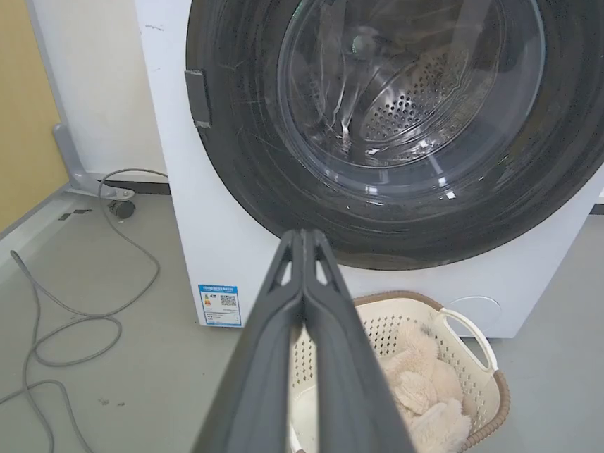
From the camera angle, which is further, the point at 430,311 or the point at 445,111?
the point at 430,311

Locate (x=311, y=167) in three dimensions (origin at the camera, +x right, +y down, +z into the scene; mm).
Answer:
(13, -82, 478)

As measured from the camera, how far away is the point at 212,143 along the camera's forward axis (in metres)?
0.422

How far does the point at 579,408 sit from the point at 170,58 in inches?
32.86

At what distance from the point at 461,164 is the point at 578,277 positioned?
638 millimetres

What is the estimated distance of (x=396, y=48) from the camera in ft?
1.383

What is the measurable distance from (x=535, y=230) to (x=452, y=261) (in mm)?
145

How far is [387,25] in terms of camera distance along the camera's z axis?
40.3 cm

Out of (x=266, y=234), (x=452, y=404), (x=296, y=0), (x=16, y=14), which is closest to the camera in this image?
(x=296, y=0)

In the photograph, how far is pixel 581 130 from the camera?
375 mm

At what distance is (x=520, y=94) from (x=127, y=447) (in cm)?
74.6

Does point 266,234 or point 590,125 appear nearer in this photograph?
point 590,125

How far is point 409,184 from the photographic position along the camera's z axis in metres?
0.504

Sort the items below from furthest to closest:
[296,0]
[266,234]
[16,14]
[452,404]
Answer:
1. [16,14]
2. [266,234]
3. [452,404]
4. [296,0]

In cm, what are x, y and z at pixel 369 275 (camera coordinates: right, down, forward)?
(11.2, 8.3, 57.5)

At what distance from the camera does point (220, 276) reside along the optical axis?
1.949 feet

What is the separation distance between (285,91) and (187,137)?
0.140m

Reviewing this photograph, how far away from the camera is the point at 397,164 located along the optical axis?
19.75 inches

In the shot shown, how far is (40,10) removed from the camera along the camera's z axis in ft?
2.767

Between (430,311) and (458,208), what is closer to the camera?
(458,208)

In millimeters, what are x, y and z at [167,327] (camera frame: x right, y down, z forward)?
(-275, 206, 714)

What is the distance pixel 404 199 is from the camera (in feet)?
1.605

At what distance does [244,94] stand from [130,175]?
0.850 meters
